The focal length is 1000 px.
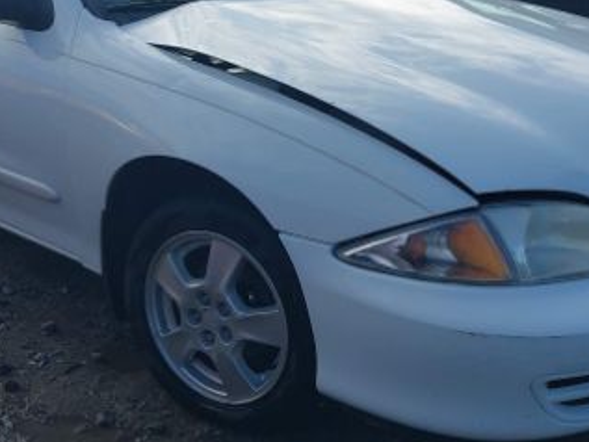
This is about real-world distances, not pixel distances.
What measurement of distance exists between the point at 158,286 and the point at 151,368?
0.26m

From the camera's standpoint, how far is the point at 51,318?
11.4 ft

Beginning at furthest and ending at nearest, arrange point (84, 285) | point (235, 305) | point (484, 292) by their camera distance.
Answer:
point (84, 285), point (235, 305), point (484, 292)

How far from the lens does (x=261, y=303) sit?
262cm

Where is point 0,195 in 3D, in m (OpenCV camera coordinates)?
(-0.99, -0.08, 3.35)

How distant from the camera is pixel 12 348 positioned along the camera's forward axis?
329cm

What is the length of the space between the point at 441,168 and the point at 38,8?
1424 millimetres

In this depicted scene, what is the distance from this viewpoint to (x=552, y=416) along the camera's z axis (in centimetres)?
222

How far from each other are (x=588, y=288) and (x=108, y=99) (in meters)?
1.39

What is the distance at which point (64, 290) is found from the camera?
3.69 m

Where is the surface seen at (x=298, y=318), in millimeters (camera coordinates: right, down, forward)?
(9, 236, 2442)

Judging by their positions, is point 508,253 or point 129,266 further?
point 129,266

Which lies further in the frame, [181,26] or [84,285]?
[84,285]

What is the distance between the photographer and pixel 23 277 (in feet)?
12.5

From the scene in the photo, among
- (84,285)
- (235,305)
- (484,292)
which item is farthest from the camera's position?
(84,285)

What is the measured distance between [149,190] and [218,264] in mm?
358

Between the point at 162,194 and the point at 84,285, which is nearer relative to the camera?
the point at 162,194

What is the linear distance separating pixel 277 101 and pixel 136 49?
1.78 feet

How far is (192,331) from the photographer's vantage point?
2.77 meters

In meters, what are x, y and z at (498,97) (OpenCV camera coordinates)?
(0.51, -0.31, 2.49)

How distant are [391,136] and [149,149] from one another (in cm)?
71

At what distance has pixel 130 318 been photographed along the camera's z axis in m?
2.93

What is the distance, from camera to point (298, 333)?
2459 mm
